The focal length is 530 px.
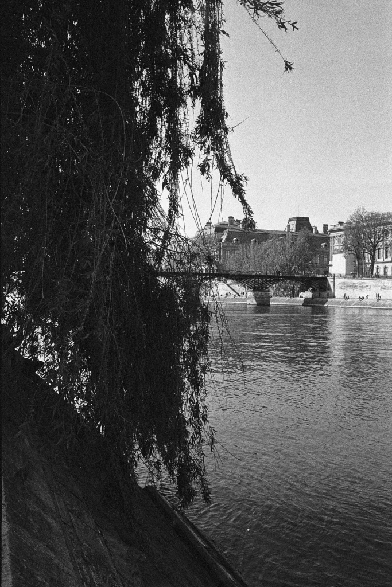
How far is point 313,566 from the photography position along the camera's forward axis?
4598 mm

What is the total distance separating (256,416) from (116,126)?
275 inches

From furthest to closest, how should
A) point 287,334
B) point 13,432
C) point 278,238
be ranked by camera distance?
point 278,238, point 287,334, point 13,432

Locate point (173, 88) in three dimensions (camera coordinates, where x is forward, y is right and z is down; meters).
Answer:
(3.55, -0.15, -1.38)

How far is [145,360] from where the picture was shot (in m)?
3.47

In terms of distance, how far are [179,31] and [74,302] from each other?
199 cm

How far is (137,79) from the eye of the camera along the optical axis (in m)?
3.47

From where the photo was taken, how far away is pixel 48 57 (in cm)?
270

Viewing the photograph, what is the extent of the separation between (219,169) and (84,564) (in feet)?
7.70

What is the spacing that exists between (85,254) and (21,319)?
0.50 metres

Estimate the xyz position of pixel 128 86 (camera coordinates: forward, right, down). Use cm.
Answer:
(329, -42, -129)

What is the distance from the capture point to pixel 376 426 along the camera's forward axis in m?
8.74

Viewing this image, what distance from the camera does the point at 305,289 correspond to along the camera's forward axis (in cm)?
6869

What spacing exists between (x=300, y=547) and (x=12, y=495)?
3.64 meters

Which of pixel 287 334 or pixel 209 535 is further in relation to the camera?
pixel 287 334

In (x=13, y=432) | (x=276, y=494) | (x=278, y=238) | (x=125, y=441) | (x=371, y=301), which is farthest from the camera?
(x=278, y=238)

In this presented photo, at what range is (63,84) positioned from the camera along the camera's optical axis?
278cm

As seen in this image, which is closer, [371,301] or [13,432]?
[13,432]

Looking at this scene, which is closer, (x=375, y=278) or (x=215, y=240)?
(x=215, y=240)

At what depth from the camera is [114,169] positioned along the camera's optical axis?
297 cm

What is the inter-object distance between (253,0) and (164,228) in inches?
60.7

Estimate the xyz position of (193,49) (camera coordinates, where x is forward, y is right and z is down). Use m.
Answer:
(3.49, -0.02, -1.62)

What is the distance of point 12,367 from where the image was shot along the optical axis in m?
2.82
